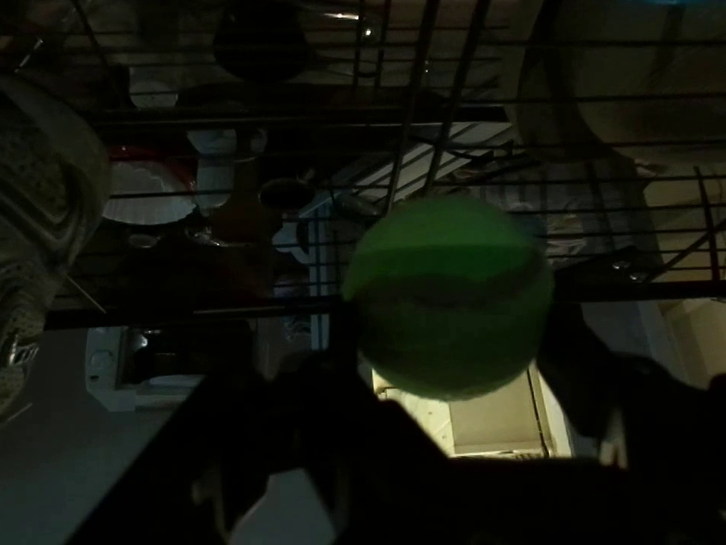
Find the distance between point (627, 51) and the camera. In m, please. 0.308 meters, roughly.
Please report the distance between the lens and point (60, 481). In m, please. Approximately 2.411 meters.
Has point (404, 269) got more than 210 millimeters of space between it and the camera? no
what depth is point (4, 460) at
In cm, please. Close to 241.6 centimeters.
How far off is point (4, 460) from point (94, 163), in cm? Roughly 282.9 centimeters in a straight line.
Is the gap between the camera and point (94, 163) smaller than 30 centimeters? yes
